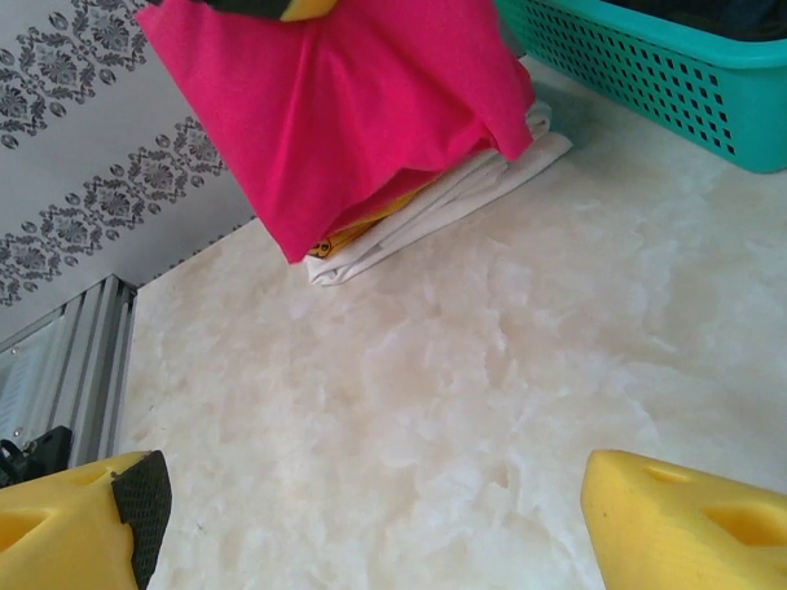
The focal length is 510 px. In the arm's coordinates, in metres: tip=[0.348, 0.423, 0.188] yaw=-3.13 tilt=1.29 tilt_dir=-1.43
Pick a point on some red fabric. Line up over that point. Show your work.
Red fabric: at (334, 114)
Going straight down, the gripper lands: below the image
Error right in the image ≈ -0.038 m
Error up in the image ≈ 0.243 m
Image right, in the arm's axes = (cos(yaw), sin(yaw)) = (cos(-3.13), sin(-3.13)) = (-1.000, -0.012)
Image up, in the arm's axes = (-sin(yaw), cos(yaw)) = (0.012, -1.000)
Move = error right × image right + error up × image up = -0.038 × (-1.000, -0.012) + 0.243 × (0.012, -1.000) = (0.041, -0.243) m
Goal = tip + move = (0.348, 0.423) + (0.041, -0.243) = (0.389, 0.180) m
Length of the move = √(0.041² + (-0.243)²) = 0.246 m
Lined up to begin with (within 0.02 m)? 0.246 ≥ 0.02, so no
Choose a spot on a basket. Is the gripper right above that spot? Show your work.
Basket: at (713, 88)
Going straight down, the gripper lands: below the image
Error right in the image ≈ 0.156 m
Error up in the image ≈ 0.220 m
Image right, in the arm's axes = (cos(yaw), sin(yaw)) = (cos(-3.13), sin(-3.13)) = (-1.000, -0.012)
Image up, in the arm's axes = (-sin(yaw), cos(yaw)) = (0.012, -1.000)
Move = error right × image right + error up × image up = 0.156 × (-1.000, -0.012) + 0.220 × (0.012, -1.000) = (-0.153, -0.222) m
Goal = tip + move = (0.348, 0.423) + (-0.153, -0.222) = (0.195, 0.201) m
Length of the move = √((-0.153)² + (-0.222)²) = 0.270 m
Lined up (within 0.02 m)? 0.270 ≥ 0.02, so no
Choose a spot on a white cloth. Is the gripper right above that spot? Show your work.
White cloth: at (486, 176)
Going straight down, the gripper lands: below the image
Error right in the image ≈ 0.028 m
Error up in the image ≈ 0.299 m
Image right, in the arm's axes = (cos(yaw), sin(yaw)) = (cos(-3.13), sin(-3.13)) = (-1.000, -0.012)
Image up, in the arm's axes = (-sin(yaw), cos(yaw)) = (0.012, -1.000)
Move = error right × image right + error up × image up = 0.028 × (-1.000, -0.012) + 0.299 × (0.012, -1.000) = (-0.024, -0.299) m
Goal = tip + move = (0.348, 0.423) + (-0.024, -0.299) = (0.324, 0.124) m
Length of the move = √((-0.024)² + (-0.299)²) = 0.300 m
Lined up (within 0.02 m)? 0.300 ≥ 0.02, so no
